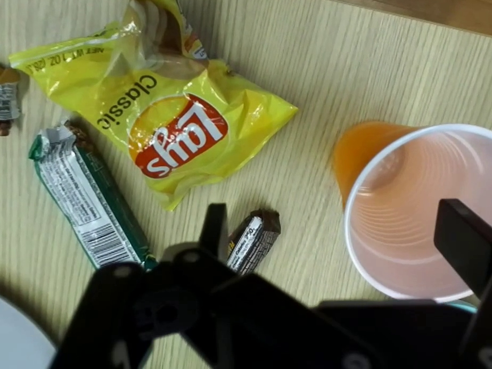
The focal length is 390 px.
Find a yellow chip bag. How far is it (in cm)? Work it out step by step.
Location: (183, 114)
Opposite edges: (98, 33), (237, 169)
Size in pixels = sqrt((237 - 98)**2 + (169 - 33)**2) = 194 px
Physical size ~ 11.6 cm
Depth = focal length * physical size / size in pixels = 390 * 11.6 / 194 = 23.3 cm
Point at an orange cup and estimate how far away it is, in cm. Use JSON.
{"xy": [406, 167], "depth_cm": 28.9}
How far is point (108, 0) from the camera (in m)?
0.261
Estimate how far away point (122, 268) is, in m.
0.108
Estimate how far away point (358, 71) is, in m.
0.277
